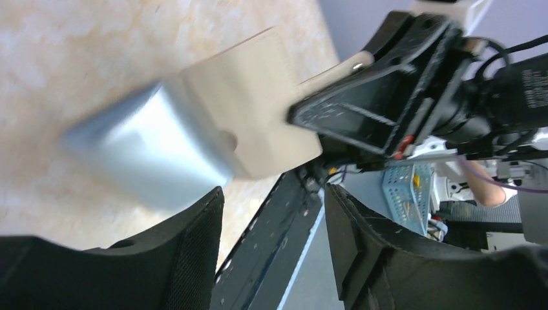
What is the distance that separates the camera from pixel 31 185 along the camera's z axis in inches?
7.56

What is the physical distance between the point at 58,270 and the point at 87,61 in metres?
0.248

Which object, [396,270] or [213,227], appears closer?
[396,270]

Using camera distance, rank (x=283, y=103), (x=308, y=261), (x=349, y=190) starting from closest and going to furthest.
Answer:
(x=283, y=103)
(x=308, y=261)
(x=349, y=190)

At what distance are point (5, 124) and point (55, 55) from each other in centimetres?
6.3

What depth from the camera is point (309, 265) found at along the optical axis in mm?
460

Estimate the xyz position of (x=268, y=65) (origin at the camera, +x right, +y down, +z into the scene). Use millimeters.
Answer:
(-6, -54, 168)

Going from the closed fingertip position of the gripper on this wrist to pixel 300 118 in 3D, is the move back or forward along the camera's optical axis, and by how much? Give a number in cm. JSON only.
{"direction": "forward", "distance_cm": 3.5}

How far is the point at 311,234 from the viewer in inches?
18.66

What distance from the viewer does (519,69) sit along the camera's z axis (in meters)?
0.211

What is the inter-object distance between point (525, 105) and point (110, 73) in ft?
1.103

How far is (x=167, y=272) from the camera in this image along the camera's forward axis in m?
0.066

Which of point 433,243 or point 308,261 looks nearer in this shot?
point 433,243

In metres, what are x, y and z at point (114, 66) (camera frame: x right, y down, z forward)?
(-0.146, -0.079, 0.245)

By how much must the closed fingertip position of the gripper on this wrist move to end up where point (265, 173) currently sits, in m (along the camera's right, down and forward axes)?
(-0.010, -0.006, 0.060)

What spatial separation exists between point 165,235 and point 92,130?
19.4cm

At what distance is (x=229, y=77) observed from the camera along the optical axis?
0.166 metres

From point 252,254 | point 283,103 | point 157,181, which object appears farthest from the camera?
point 252,254

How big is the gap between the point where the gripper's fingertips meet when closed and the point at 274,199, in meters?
0.264

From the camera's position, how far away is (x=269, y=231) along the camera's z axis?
0.389 meters

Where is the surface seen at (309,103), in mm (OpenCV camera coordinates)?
(20, -34, 182)

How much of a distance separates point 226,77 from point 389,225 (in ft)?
0.397

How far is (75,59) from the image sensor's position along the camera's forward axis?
0.727ft

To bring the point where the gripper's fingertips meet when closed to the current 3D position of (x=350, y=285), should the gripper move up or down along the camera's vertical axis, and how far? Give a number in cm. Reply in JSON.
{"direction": "down", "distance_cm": 2.6}

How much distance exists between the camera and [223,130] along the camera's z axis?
18.6 cm

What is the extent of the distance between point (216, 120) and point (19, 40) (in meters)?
0.155

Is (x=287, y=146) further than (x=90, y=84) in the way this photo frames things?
No
